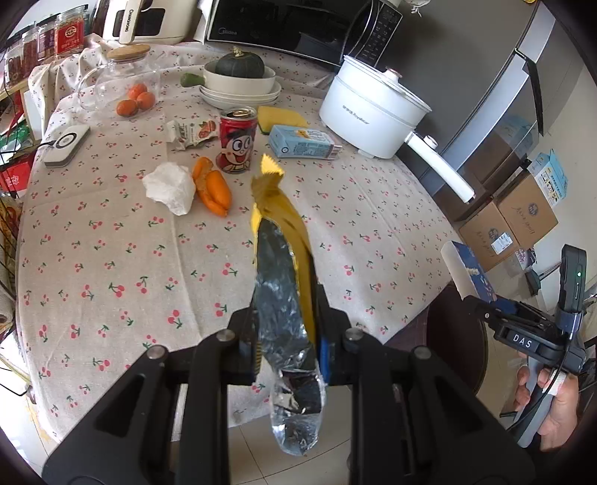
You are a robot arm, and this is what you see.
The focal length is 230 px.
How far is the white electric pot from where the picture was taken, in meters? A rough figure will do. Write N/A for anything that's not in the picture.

0.38 m

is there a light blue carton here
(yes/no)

Yes

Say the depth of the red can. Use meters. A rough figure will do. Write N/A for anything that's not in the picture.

0.26 m

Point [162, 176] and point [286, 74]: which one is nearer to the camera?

Point [162, 176]

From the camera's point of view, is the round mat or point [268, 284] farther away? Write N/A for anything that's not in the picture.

N/A

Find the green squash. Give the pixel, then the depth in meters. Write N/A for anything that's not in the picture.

[240, 65], 0.34 m

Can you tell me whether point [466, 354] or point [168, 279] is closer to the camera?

Point [168, 279]

